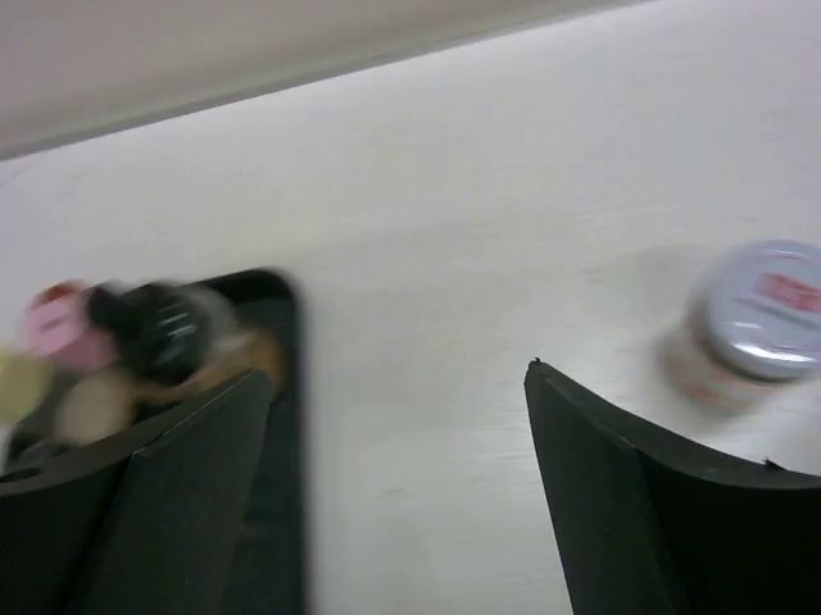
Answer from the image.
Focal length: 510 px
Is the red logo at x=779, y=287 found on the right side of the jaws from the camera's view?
yes
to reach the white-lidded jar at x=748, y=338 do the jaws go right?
yes
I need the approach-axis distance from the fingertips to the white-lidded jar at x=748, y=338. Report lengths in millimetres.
47 millimetres
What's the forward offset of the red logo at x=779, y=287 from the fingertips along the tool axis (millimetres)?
66 millimetres
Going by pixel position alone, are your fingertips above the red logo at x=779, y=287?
no
